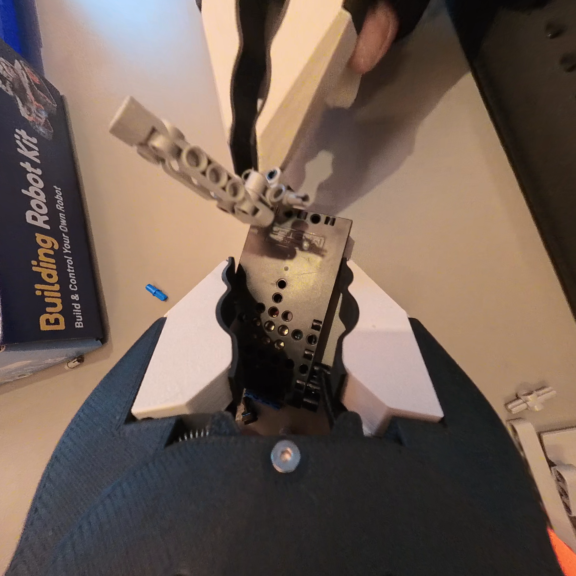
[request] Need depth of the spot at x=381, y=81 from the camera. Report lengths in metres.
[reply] 0.165
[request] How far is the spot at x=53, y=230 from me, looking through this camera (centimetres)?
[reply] 16.2
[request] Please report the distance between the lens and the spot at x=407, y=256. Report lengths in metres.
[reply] 0.148
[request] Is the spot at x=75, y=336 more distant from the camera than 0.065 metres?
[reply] yes
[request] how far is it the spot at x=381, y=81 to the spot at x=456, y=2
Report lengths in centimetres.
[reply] 6.3
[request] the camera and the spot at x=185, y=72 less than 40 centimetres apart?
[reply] yes
